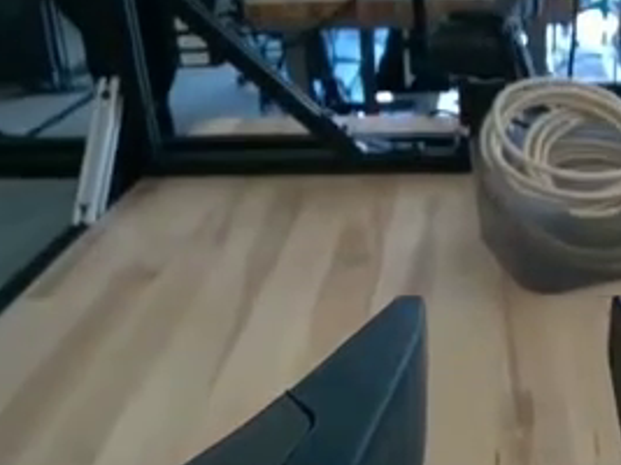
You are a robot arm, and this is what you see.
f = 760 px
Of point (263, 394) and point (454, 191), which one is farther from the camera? point (454, 191)
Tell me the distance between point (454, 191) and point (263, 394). 0.322 metres
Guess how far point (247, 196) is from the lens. 0.773 metres
